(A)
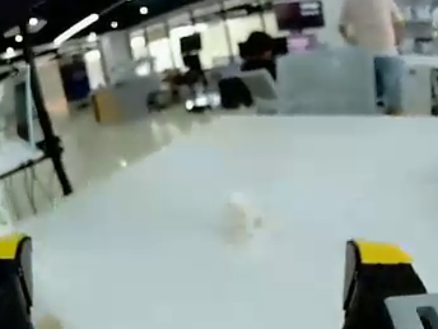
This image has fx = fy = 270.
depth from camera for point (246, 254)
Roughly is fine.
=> 17 inches.
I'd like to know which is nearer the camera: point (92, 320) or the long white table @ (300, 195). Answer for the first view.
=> Point (92, 320).
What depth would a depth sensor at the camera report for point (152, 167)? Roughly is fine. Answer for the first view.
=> 33 inches.
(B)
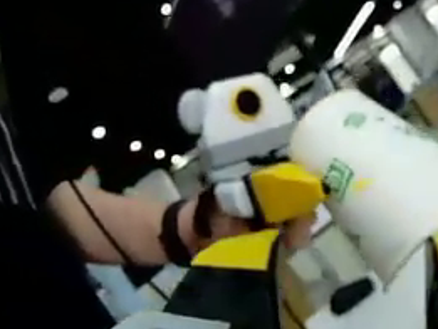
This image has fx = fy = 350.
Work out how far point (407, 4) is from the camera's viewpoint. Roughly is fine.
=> 169 inches.
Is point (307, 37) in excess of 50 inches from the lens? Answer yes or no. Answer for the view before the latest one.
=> Yes.
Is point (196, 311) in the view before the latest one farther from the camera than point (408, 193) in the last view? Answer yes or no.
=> Yes.
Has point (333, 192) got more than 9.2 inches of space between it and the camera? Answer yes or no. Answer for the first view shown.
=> Yes.
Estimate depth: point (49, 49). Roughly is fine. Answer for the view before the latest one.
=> 166 inches.
